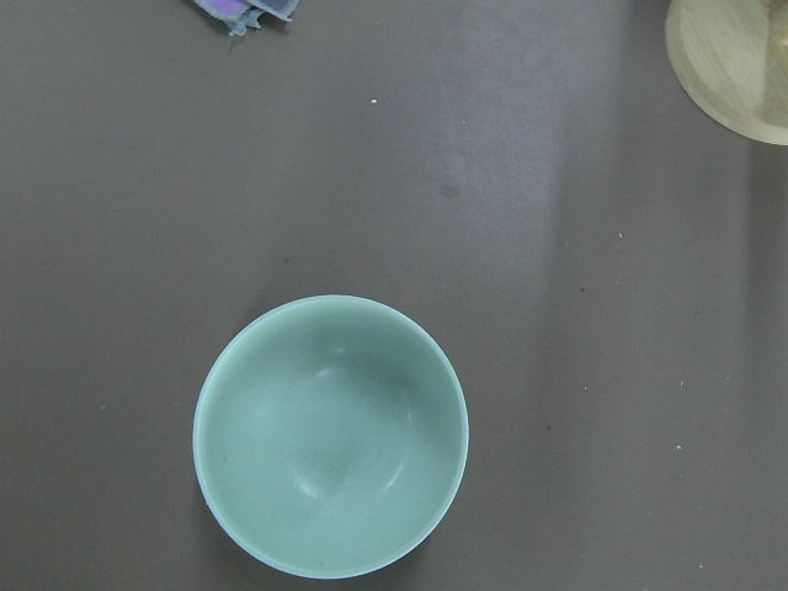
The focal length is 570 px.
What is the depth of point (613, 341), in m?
0.343
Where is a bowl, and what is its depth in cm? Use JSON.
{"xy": [333, 418], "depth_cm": 33.0}
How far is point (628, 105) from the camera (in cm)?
37.8
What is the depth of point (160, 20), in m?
0.393
